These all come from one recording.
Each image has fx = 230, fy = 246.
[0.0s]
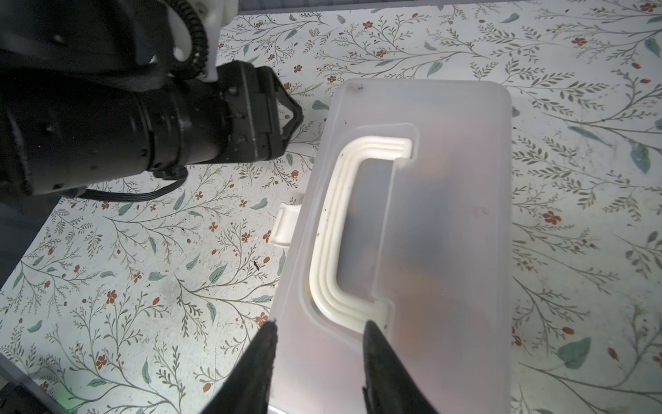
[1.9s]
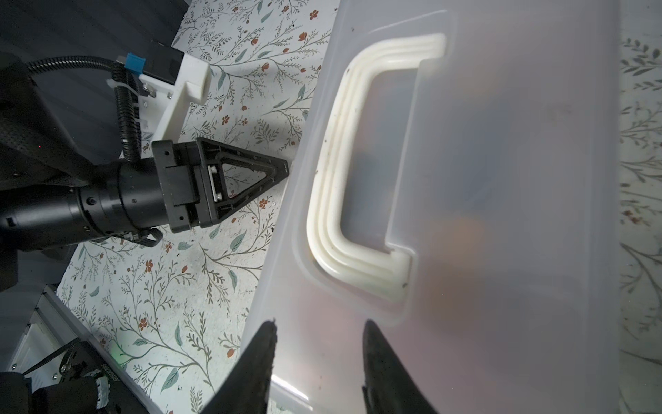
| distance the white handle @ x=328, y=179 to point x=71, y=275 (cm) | 60.2 |
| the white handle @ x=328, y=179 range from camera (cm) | 12.5 |
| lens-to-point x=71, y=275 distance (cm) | 44.9 |
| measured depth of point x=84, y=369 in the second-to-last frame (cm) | 31.3 |
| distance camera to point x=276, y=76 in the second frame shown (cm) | 36.7 |
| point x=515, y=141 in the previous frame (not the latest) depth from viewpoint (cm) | 28.6 |
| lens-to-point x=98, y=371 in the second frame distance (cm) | 32.8 |
